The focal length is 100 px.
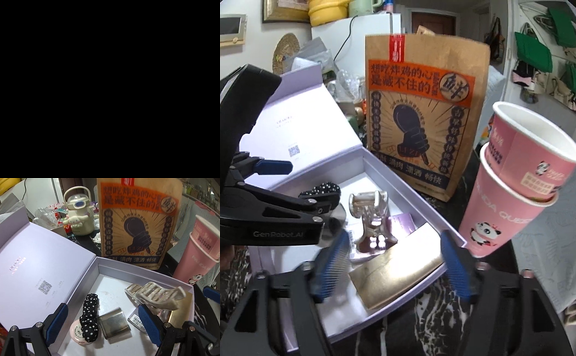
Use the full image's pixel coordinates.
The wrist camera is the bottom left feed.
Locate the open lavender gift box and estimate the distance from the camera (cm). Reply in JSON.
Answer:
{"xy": [145, 271], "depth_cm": 18.6}

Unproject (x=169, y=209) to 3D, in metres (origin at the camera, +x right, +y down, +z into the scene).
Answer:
(0.107, -0.106, 0.132)

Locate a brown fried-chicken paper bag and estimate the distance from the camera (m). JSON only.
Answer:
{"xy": [138, 221], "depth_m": 0.158}

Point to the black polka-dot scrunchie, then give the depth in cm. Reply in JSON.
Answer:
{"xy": [90, 317], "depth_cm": 13.7}

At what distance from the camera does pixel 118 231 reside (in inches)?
6.84

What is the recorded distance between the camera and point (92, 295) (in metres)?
0.18

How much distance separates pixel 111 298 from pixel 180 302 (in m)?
0.14

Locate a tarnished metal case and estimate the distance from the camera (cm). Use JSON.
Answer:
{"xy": [114, 325], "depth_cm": 13.6}

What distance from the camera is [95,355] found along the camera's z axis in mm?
124

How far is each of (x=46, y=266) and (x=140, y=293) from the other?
166mm

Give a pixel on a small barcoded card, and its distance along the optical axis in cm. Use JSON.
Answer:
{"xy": [135, 319], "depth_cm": 15.5}

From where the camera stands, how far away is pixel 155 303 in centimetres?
11.6

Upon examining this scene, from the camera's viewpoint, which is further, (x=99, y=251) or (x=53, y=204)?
(x=53, y=204)

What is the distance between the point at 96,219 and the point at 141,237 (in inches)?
12.38

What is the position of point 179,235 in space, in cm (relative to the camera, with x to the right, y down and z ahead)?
(112.9, -54.0, 125.8)

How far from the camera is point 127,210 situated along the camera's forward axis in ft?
0.47

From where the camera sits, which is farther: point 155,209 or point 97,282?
point 97,282

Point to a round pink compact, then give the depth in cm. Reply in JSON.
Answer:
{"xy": [77, 332], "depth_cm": 13.5}

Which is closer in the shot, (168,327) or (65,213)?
(168,327)

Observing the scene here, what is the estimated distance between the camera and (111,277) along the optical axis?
9.28 inches

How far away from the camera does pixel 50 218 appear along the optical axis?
10.03 inches

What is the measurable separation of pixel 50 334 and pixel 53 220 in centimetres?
32.8

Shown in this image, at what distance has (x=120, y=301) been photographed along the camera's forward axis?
197 mm
